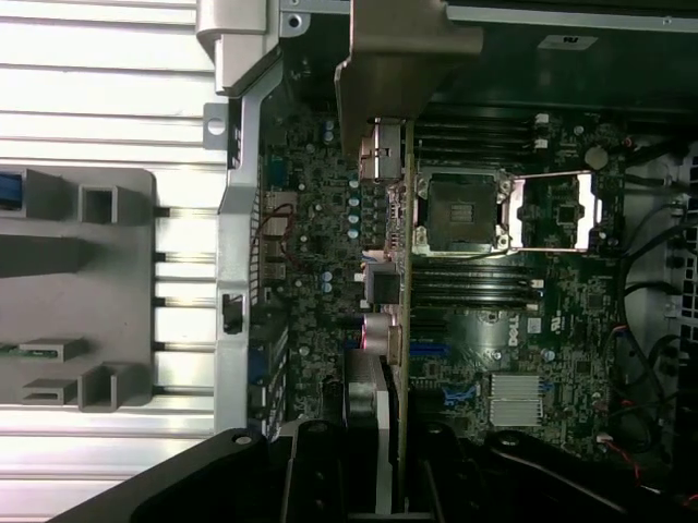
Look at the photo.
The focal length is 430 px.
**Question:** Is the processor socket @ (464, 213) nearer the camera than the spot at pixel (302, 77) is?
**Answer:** no

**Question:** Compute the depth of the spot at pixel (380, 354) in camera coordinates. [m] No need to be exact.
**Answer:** 0.14 m

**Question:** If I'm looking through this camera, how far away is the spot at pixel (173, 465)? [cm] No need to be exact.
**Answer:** 9 cm

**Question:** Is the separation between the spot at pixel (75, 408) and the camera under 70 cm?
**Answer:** yes

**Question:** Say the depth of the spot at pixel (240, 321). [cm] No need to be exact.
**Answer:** 21 cm

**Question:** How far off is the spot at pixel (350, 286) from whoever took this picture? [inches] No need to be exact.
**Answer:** 14 in

